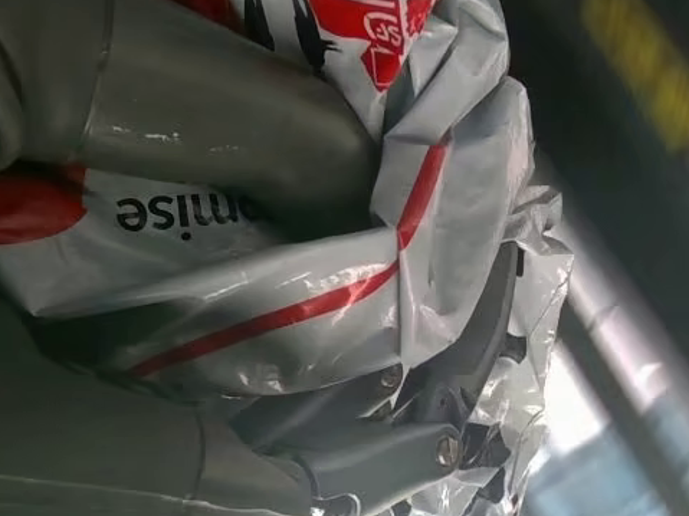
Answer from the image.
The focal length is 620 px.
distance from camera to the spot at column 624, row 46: 323 mm
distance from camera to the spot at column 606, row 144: 314 mm
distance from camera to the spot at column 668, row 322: 288 mm
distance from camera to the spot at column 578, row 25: 331 mm
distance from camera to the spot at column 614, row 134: 314 mm
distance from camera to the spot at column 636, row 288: 295 mm
